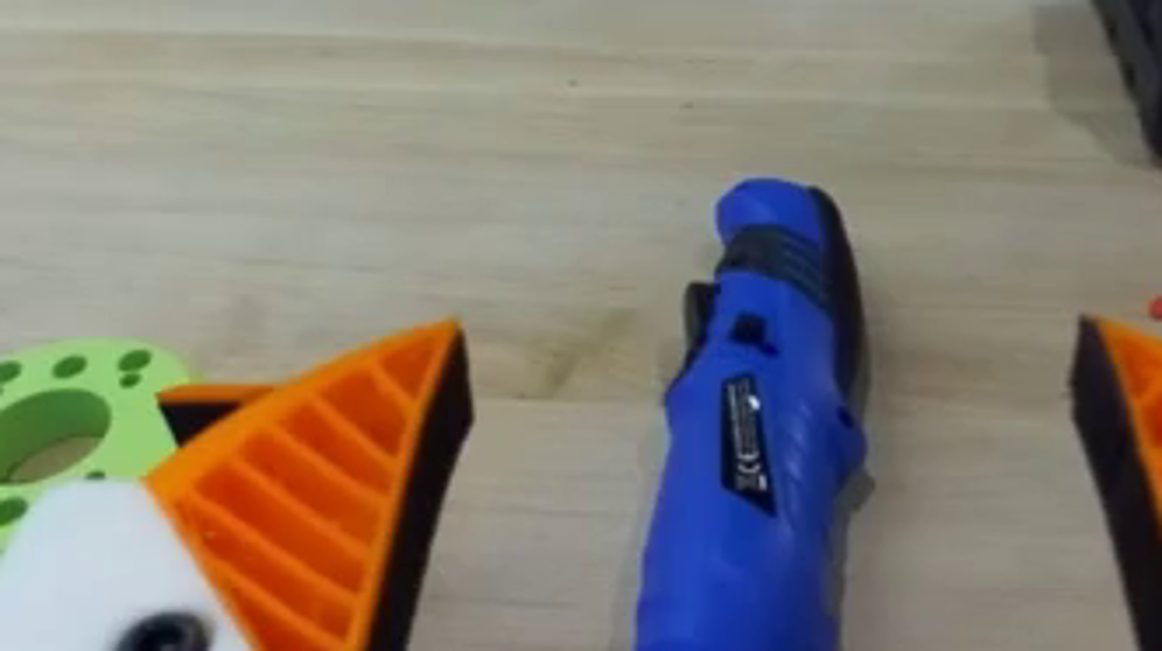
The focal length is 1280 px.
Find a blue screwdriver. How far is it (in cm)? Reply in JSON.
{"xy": [768, 439], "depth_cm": 33.4}
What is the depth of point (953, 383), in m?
0.409
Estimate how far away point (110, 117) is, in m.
0.531
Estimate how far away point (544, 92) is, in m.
0.545
